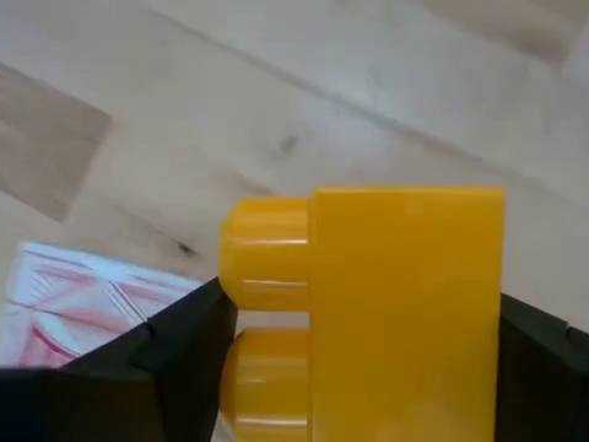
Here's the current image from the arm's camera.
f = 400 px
- Please state the horizontal and vertical adjustment that aligns the gripper's axis with the yellow plastic toy. Use millimetres. Use a full sentence.
- The end effector points straight at the yellow plastic toy after shifting 4 millimetres to the right and 21 millimetres up.
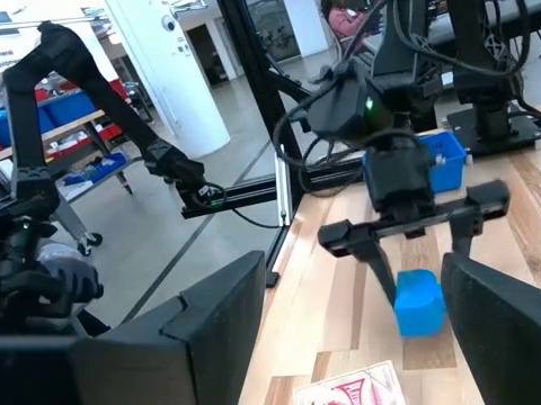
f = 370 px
- Please state the horizontal and vertical adjustment that aligns the gripper's axis with the playing-card box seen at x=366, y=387. Use millimetres. Use a full sentence.
- The end effector points straight at the playing-card box after shifting 29 millimetres to the right and 195 millimetres down.
